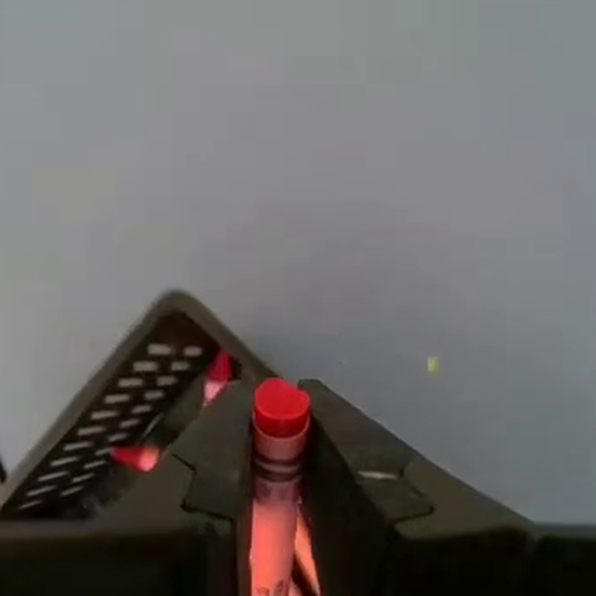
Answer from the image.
If the red crayon seen at (x=278, y=458) stays put, does the black tray seen at (x=105, y=420) need a nudge closer to the camera or farther from the camera to meet it?
Answer:
Closer.
Is the red crayon seen at (x=278, y=458) positioned on the right or on the left of the black tray seen at (x=105, y=420), as seen in the image?
Answer:
Right.
